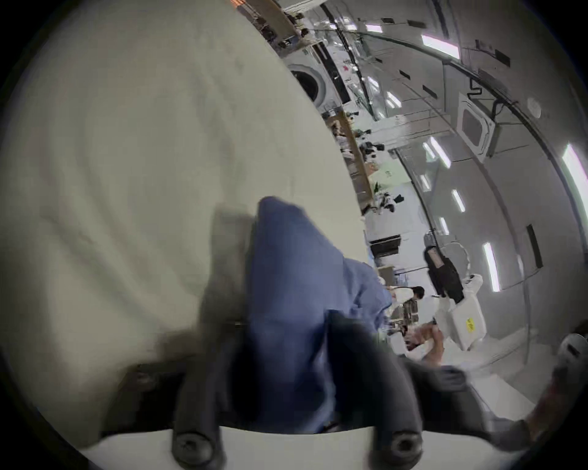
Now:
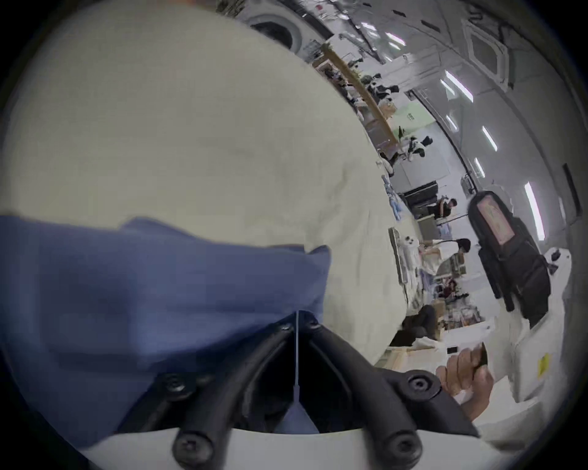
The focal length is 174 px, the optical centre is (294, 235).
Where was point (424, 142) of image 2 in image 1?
[395, 199]
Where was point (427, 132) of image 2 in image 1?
[400, 190]
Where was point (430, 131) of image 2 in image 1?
[404, 189]
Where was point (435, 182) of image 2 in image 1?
[399, 235]
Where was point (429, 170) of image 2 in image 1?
[395, 225]
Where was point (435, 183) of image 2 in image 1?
[398, 236]
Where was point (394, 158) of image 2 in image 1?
[366, 209]
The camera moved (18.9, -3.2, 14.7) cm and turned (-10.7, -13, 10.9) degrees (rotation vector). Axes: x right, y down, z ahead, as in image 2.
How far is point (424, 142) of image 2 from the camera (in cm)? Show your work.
Same point in image 1: (395, 199)
Lens distortion: too large to triangulate
Depth ≈ 279.9 cm
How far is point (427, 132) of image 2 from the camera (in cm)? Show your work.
Same point in image 1: (400, 190)
Lens distortion: too large to triangulate
Depth ≈ 326.4 cm
